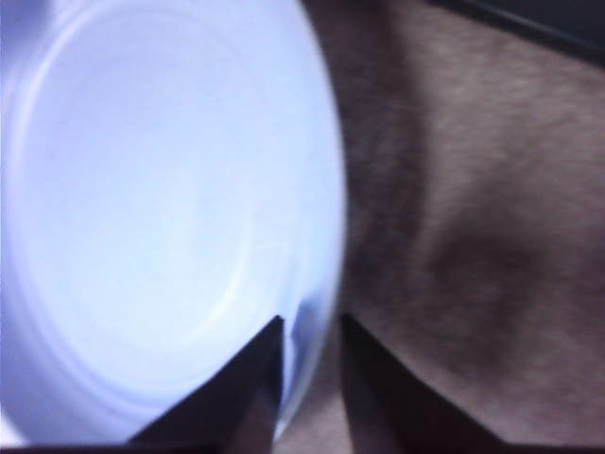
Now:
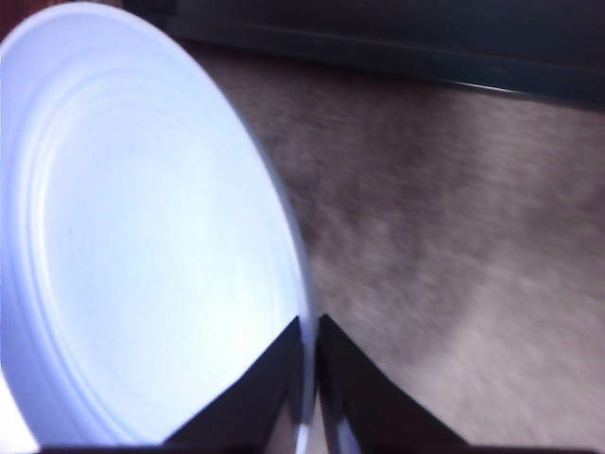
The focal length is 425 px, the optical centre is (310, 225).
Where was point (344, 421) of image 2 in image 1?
on the gripper
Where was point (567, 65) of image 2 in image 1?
out of view
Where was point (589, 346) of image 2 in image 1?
out of view
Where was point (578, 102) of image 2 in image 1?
out of view
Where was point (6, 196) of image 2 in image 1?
out of view
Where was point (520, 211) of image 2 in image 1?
out of view
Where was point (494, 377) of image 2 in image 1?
out of view
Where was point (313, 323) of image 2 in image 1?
on the gripper
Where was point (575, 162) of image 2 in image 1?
out of view
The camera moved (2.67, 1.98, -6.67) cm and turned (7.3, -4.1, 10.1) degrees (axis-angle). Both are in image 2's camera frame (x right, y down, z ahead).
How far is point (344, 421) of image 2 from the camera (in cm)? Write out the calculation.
In image 1: it moves with the camera, so can't triangulate
Depth ~ 7.8 cm
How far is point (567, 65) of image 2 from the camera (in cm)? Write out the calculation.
In image 1: out of view, so can't triangulate
Depth ~ 13.0 cm
